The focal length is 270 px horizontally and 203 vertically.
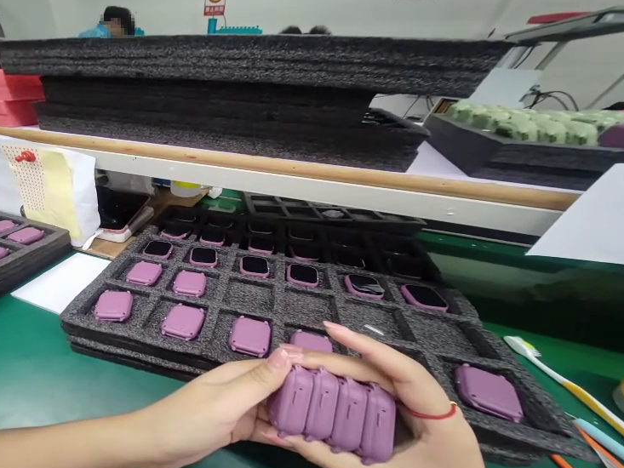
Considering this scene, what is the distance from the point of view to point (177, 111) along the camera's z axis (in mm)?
272

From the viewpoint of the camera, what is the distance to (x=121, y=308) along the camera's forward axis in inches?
8.97

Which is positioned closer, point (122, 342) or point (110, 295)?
point (122, 342)

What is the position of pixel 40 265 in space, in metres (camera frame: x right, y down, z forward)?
(-0.389, 0.059, 0.290)

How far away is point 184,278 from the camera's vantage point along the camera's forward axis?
307 millimetres

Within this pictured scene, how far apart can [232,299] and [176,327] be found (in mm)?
90

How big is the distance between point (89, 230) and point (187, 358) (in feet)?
0.980

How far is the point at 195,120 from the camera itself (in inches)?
10.95

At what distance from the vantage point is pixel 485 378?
1.063ft

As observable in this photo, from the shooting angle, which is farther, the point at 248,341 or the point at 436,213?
the point at 436,213

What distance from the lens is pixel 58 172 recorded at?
281mm

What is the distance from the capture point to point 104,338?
203 millimetres

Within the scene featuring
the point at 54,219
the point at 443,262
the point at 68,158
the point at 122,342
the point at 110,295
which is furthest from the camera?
the point at 443,262

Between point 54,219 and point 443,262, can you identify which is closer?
point 54,219

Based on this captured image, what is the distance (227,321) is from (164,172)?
23.9 cm

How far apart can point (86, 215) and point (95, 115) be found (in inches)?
6.89

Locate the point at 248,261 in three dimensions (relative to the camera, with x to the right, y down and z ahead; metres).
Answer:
(-0.080, 0.050, 0.385)

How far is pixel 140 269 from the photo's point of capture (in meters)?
0.293

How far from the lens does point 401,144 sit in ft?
0.996

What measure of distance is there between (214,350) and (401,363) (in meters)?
0.141

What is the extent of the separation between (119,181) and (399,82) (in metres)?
0.570

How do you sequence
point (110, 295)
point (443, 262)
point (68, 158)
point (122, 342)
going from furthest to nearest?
point (443, 262), point (68, 158), point (110, 295), point (122, 342)

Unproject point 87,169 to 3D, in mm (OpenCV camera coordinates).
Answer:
(-266, -117, 278)
